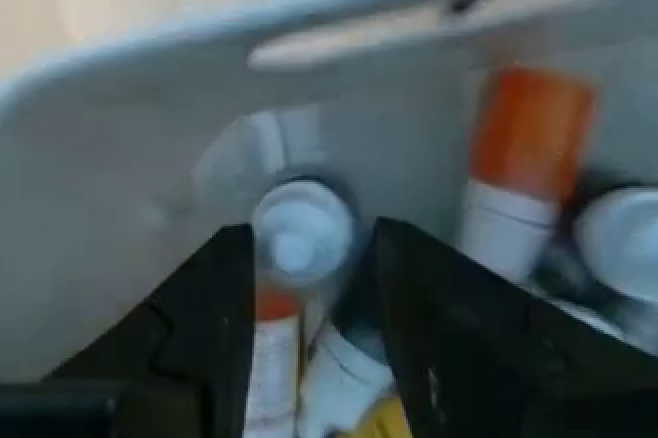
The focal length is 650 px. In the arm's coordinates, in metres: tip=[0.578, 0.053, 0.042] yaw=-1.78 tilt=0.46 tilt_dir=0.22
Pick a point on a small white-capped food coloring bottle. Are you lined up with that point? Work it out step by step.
Small white-capped food coloring bottle: pixel (303, 229)
Where the gripper would land: (317, 231)
Error right in the picture ≈ -0.002 m
Error up in the picture ≈ 0.001 m
Picture right, in the arm's axes = (cos(yaw), sin(yaw)) = (cos(-1.78), sin(-1.78)) = (-0.208, -0.978)
Picture up, in the arm's axes = (-sin(yaw), cos(yaw)) = (0.978, -0.208)
Move = error right * picture right + error up * picture up = -0.002 * (-0.208, -0.978) + 0.001 * (0.978, -0.208) = (0.001, 0.002) m
New position = tip + move = (0.578, 0.053) + (0.001, 0.002) = (0.579, 0.055) m
Distance to move = sqrt(0.001^2 + 0.002^2) = 0.002 m
Lined up (within 0.02 m)? 0.002 < 0.02, so yes
